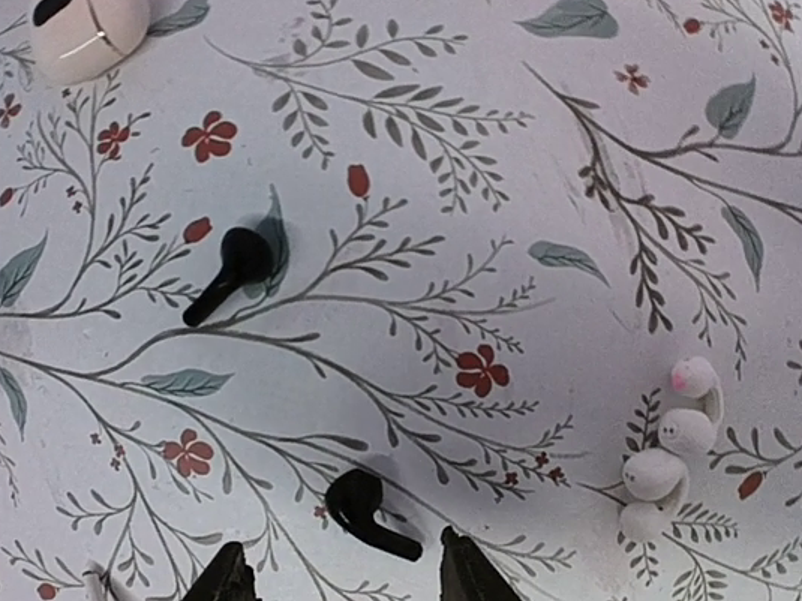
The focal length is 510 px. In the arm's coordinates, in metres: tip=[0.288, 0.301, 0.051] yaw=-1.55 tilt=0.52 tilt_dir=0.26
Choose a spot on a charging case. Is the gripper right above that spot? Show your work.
Charging case: at (89, 18)
Where the gripper would land: (363, 507)
Gap right in the image ≈ -0.080 m
Gap up in the image ≈ 0.146 m
Image right, in the arm's axes = (cos(yaw), sin(yaw)) = (cos(-1.55), sin(-1.55)) = (0.021, -1.000)
Image up, in the arm's axes = (-sin(yaw), cos(yaw)) = (1.000, 0.021)
Move = gap right × image right + gap up × image up = -0.080 × (0.021, -1.000) + 0.146 × (1.000, 0.021) = (0.144, 0.083) m
Target = tip + move = (0.288, 0.301) + (0.144, 0.083) = (0.432, 0.384) m
Length of the move = √(0.144² + 0.083²) = 0.166 m
Lined up (within 0.02 m)? 0.166 ≥ 0.02, so no
